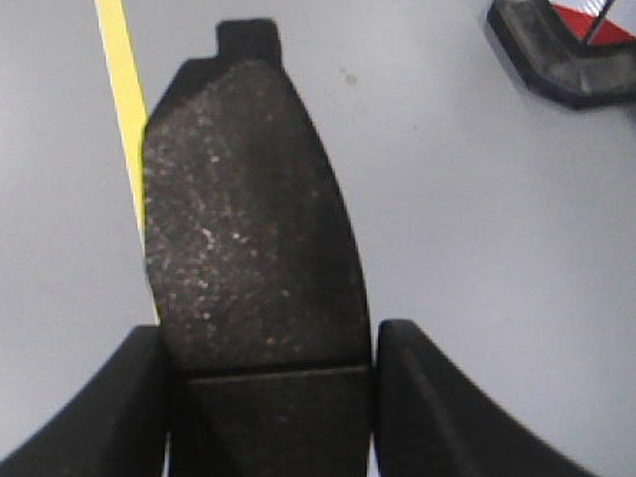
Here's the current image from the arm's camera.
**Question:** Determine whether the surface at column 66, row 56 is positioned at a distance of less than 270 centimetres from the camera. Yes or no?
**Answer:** yes

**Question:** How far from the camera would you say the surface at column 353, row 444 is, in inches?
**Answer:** 4.6 inches

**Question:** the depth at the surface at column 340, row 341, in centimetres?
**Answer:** 11.3 centimetres

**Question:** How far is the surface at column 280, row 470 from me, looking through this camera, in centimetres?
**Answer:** 11.8 centimetres

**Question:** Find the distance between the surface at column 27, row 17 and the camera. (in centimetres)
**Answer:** 123.1 centimetres

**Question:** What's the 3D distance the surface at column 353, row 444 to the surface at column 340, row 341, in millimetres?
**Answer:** 18 millimetres

